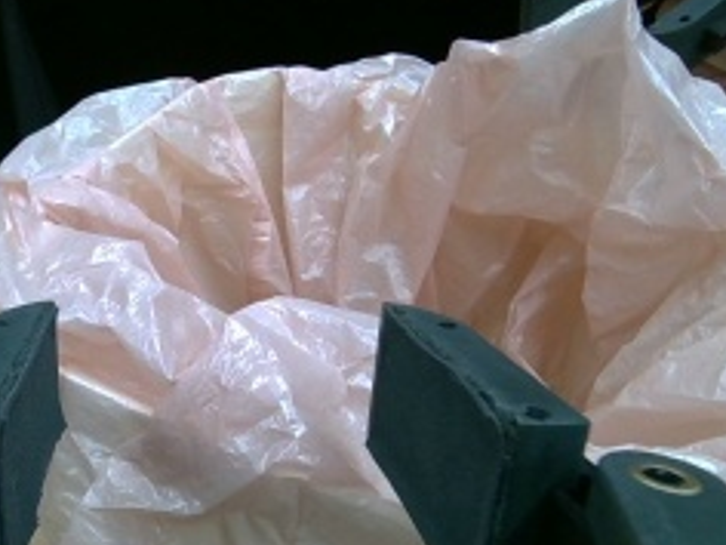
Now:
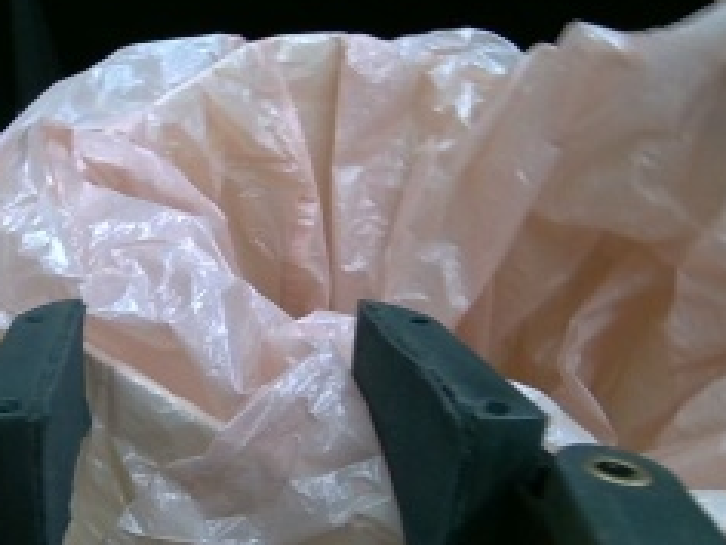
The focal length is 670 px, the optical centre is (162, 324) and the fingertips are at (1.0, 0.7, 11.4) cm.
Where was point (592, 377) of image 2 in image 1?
[538, 355]
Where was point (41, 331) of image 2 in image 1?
[8, 334]
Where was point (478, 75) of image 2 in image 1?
[399, 95]
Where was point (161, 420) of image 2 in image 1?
[109, 412]
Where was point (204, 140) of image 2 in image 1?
[157, 175]
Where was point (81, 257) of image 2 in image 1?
[38, 285]
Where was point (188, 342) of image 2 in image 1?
[126, 341]
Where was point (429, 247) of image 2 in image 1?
[371, 250]
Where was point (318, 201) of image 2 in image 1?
[272, 219]
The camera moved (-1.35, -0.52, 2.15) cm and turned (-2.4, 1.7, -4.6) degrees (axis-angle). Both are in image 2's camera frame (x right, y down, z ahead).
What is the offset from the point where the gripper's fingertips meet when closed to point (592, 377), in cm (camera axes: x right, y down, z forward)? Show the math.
Match in image 1: (538, 355)
Lens distortion: small
With the camera's turn undone = (538, 355) rotated by (2.4, -1.7, 4.6) degrees = (509, 355)
Disparity in x = 509 − 592 = -83 px
Pixels from centre = 509 − 162 = 347 px
Depth = (focal length × move right − pixels from centre × move ahead) ÷ disparity = (670 × (-1.35) − 347 × 2.15) ÷ (-83) = (-904.5 − 746.05) ÷ (-83) = -1650.55 ÷ (-83) = 19.9 cm
Right of the camera = (x − centre x) × depth ÷ focal length = (592 − 162) × 19.9 ÷ 670 = 12.8 cm
Down from the camera = (y − centre y) × depth ÷ focal length = (377 − 324) × 19.9 ÷ 670 = 1.6 cm
From the fingertips = (right, down, depth) − fingertips = (12.8, 1.6, 19.9) − (1.0, 0.7, 11.4) = (11.8, 0.9, 8.5) cm
Between the fingers? no
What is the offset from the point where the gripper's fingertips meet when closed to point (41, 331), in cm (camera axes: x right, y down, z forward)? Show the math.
Match in image 1: (8, 334)
Lens distortion: small
With the camera's turn undone = (8, 334) rotated by (2.4, -1.7, 4.6) degrees = (-12, 293)
Disparity in x = -12 − 41 = -53 px
Pixels from centre = -12 − 162 = -174 px
Depth = (focal length × move right − pixels from centre × move ahead) ÷ disparity = (670 × (-1.35) − (-174) × 2.15) ÷ (-53) = (-904.5 − (-374.1)) ÷ (-53) = -530.4 ÷ (-53) = 10.0 cm
Right of the camera = (x − centre x) × depth ÷ focal length = (41 − 162) × 10.0 ÷ 670 = -1.8 cm
Down from the camera = (y − centre y) × depth ÷ focal length = (331 − 324) × 10.0 ÷ 670 = 0.1 cm
From the fingertips = (right, down, depth) − fingertips = (-1.8, 0.1, 10.0) − (1.0, 0.7, 11.4) = (-2.8, -0.6, -1.4) cm
Between the fingers? maybe
